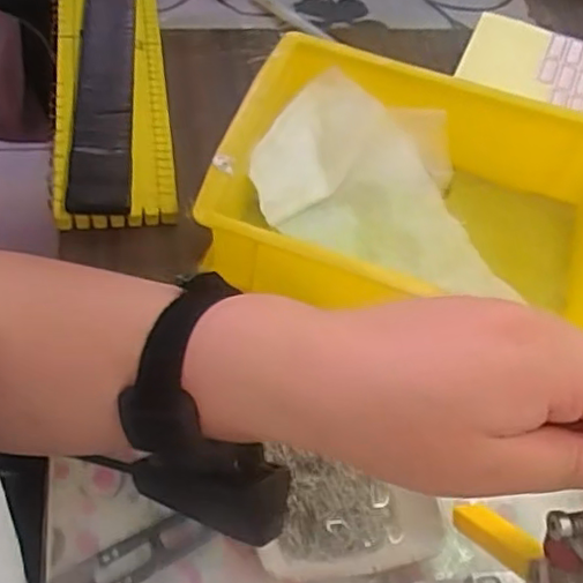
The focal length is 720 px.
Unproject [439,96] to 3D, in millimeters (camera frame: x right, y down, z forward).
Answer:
(97, -129, 484)

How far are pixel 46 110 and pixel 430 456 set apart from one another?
2.275 feet

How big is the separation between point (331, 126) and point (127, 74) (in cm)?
15.9

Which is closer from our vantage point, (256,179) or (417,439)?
(417,439)

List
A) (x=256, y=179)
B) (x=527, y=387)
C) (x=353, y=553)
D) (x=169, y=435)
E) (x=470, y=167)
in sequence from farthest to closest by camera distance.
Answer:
1. (x=470, y=167)
2. (x=256, y=179)
3. (x=353, y=553)
4. (x=169, y=435)
5. (x=527, y=387)

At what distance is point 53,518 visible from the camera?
36.9 centimetres

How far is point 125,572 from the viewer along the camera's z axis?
0.358m

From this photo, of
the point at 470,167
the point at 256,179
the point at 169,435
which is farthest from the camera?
the point at 470,167

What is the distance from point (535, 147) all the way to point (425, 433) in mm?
319

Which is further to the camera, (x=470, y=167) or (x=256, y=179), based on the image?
(x=470, y=167)

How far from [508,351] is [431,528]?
164 mm

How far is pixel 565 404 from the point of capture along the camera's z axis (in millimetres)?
236

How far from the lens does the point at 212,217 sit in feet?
1.301

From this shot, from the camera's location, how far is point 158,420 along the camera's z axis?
288mm

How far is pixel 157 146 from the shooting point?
494 mm

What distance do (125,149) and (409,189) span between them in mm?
193

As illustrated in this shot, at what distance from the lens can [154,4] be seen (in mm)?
577

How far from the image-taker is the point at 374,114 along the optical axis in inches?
19.33

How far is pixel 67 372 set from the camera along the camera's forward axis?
30.0 cm

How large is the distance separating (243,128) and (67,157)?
13.0cm

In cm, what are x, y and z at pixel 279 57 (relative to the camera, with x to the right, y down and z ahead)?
(-0.8, -15.5, 47.1)

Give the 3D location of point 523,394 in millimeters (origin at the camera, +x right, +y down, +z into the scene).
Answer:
(70, 31, 231)

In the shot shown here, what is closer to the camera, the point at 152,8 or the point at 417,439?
the point at 417,439
